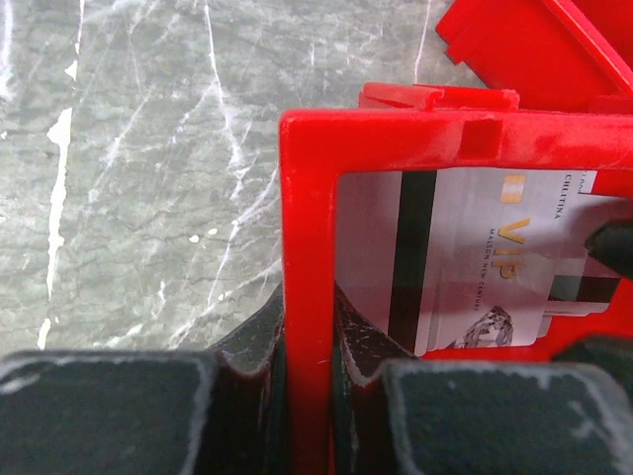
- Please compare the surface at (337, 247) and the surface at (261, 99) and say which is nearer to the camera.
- The surface at (337, 247)
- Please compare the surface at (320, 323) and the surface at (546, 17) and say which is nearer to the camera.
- The surface at (320, 323)
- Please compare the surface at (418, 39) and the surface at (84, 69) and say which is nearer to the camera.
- The surface at (84, 69)
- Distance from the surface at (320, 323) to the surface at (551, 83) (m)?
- 0.250 m
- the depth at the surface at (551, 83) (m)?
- 0.246 m
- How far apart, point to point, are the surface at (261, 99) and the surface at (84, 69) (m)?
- 0.100 m
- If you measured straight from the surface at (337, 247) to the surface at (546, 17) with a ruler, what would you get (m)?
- 0.195 m
